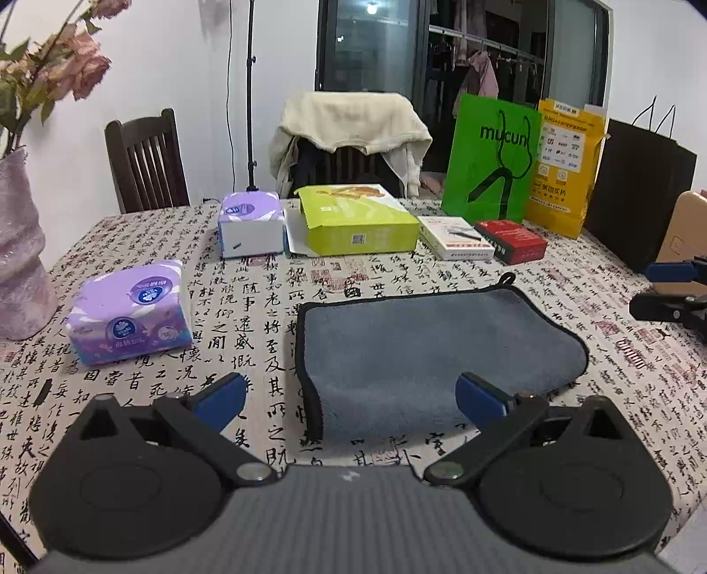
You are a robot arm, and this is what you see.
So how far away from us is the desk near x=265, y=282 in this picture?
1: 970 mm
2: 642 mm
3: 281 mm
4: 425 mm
4
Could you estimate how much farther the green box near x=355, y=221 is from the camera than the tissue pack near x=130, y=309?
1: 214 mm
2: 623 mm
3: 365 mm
1
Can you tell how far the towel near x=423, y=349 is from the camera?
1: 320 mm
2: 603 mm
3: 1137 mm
1
